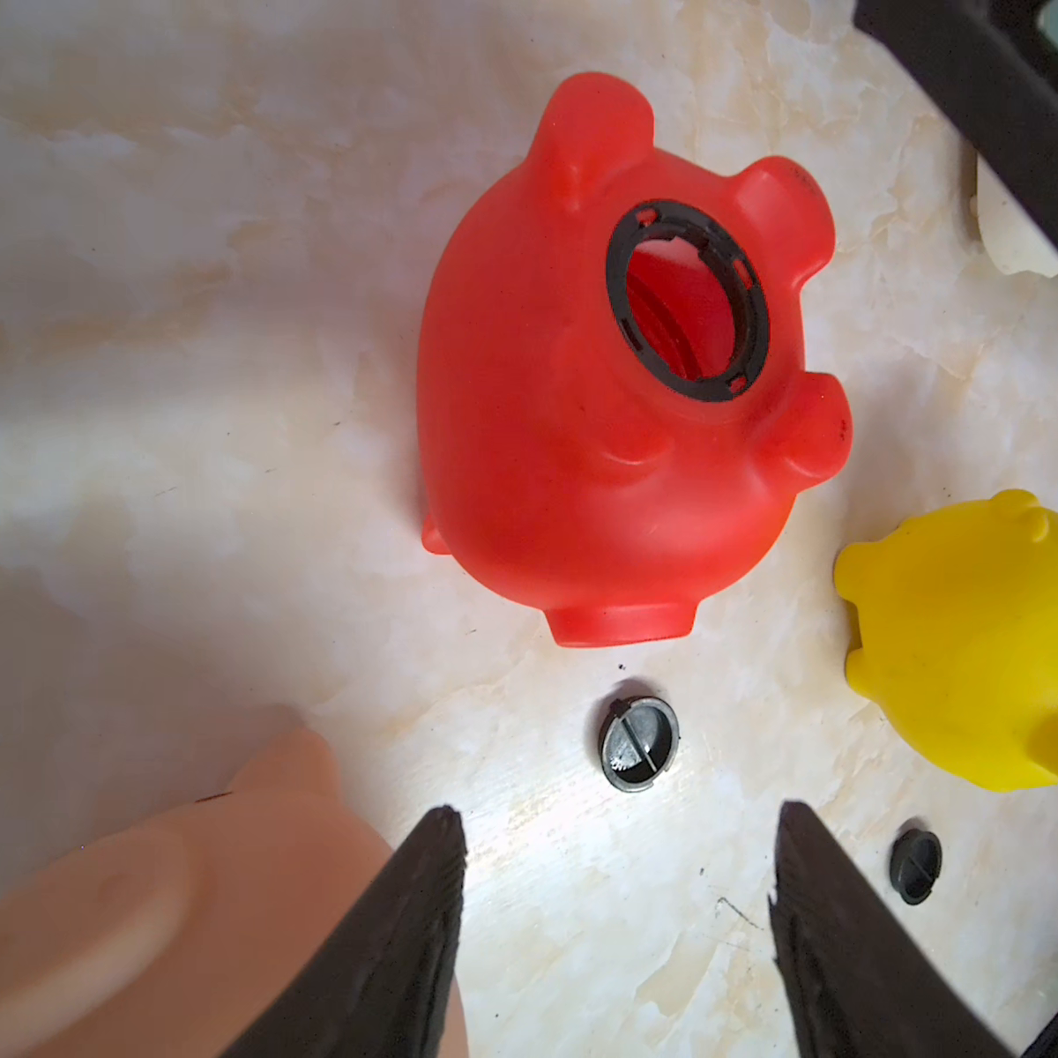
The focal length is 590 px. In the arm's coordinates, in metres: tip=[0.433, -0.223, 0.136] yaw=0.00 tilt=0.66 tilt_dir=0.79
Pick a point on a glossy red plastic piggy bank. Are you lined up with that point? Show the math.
Glossy red plastic piggy bank: at (632, 424)
Where the gripper would land, going straight down: (442, 662)
Gap right in the image ≈ 0.012 m
Gap up in the image ≈ 0.064 m
Image right, in the arm's axes = (cos(yaw), sin(yaw)) = (cos(0.00), sin(0.00)) = (1.000, 0.000)
Image up, in the arm's axes = (-sin(yaw), cos(yaw)) = (0.000, 1.000)
Move = gap right · image right + gap up · image up = 0.012 · (1.000, 0.000) + 0.064 · (0.000, 1.000) = (0.012, 0.064) m
Target = tip + move = (0.433, -0.223) + (0.012, 0.064) = (0.445, -0.159) m
Distance to move = √(0.012² + 0.064²) = 0.065 m
Lined up (within 0.02 m)? 0.065 ≥ 0.02, so no
